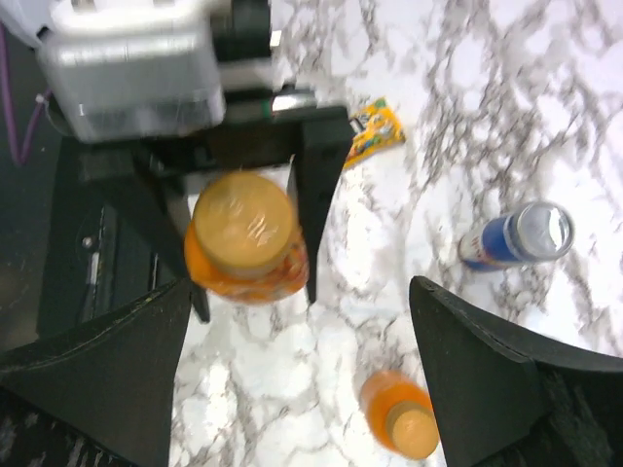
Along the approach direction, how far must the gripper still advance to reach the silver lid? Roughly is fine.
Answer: 5 in.
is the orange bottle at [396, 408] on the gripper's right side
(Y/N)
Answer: Y.
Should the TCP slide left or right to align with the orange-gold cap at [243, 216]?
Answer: Left.
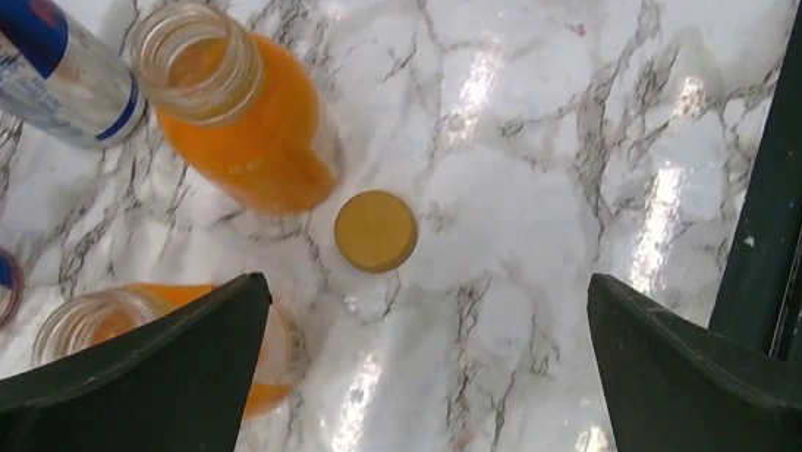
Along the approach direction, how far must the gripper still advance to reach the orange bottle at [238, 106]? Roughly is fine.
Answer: 3 in.
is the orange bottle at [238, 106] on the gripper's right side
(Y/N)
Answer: N.
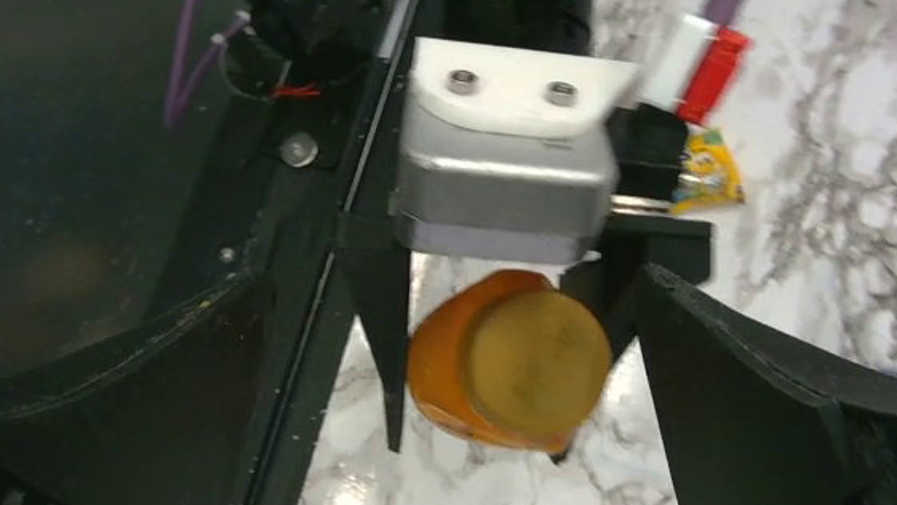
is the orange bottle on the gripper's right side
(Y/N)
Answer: Y.
